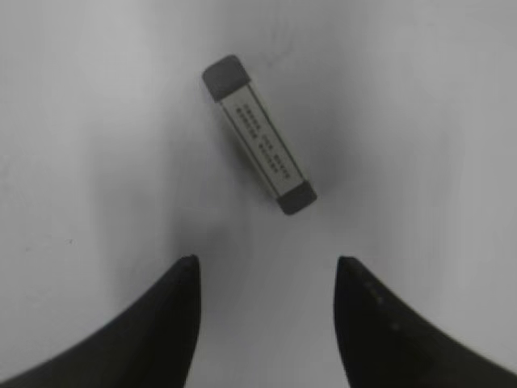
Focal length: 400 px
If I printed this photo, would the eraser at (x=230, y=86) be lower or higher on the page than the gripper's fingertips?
higher
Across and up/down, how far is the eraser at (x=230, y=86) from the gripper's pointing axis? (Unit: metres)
left by 0.013; up by 0.053
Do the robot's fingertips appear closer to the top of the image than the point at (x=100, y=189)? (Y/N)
N
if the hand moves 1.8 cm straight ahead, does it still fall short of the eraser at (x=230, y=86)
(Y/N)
Y
